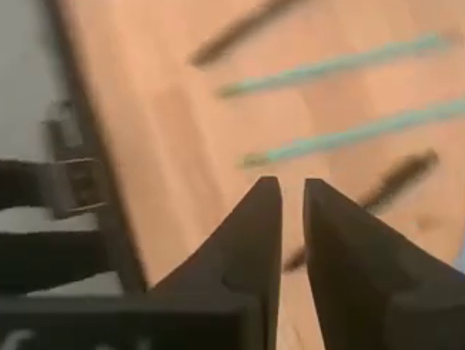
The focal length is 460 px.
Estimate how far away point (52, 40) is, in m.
0.438
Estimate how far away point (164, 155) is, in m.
0.407
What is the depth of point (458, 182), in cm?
32.2
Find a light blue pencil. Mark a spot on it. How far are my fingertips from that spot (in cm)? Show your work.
Where the fingertips would meet: at (298, 203), depth ≈ 10.9 cm
Light blue pencil: at (431, 42), depth ≈ 32.8 cm
Forward = object depth − fingertip depth = 32.8 − 10.9 = 21.9 cm
Right of the fingertips ≈ 11.6 cm
Down from the fingertips ≈ -7.8 cm
Total distance = √(forward² + right² + down²) = √(21.9² + 11.6² + (-7.8)²) = 26.0 cm
